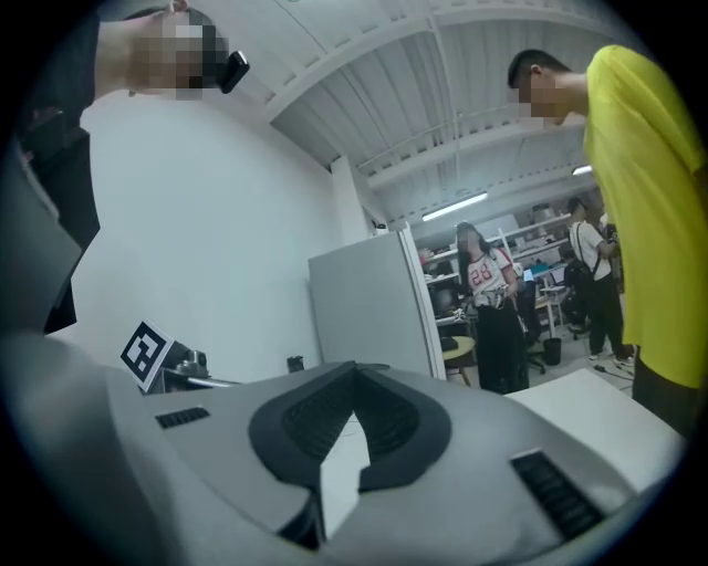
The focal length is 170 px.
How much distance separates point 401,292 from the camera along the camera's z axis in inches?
27.63

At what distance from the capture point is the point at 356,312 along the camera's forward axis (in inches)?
29.96

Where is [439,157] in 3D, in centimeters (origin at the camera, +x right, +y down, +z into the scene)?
(105.7, -150.5, 165.3)

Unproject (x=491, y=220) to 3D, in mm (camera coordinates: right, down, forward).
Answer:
(3143, -1351, 3058)

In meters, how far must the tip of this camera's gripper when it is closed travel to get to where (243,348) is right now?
0.668

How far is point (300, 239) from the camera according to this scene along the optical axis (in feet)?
3.421

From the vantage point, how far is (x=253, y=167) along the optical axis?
82.1cm

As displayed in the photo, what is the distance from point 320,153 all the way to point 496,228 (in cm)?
386.2

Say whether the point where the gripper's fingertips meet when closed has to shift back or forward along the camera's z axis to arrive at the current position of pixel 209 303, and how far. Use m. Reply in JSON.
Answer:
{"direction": "forward", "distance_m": 0.397}

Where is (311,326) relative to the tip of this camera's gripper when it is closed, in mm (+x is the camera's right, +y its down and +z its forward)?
(-233, 214, 810)

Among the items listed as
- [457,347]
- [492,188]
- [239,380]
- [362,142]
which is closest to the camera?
[239,380]

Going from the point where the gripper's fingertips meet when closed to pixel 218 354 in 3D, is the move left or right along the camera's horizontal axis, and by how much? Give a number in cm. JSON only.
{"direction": "left", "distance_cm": 48.1}

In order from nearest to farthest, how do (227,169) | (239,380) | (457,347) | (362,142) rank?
(239,380) < (227,169) < (457,347) < (362,142)

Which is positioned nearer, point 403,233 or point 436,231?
point 403,233

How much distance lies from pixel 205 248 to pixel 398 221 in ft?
11.649

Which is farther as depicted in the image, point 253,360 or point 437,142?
point 437,142

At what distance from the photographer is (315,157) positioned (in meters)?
1.658

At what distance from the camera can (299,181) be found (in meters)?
1.184

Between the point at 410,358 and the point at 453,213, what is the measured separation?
365.3 cm

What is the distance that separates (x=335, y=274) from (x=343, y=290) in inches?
3.46

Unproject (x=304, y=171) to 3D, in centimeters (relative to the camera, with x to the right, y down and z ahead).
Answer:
(-42.6, -94.2, 128.1)

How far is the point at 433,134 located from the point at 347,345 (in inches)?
92.96

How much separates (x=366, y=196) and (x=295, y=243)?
1235 mm

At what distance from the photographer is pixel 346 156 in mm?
1666

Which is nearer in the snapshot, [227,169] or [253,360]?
[253,360]

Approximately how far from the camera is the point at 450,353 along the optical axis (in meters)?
1.112

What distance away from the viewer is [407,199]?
281.4 centimetres
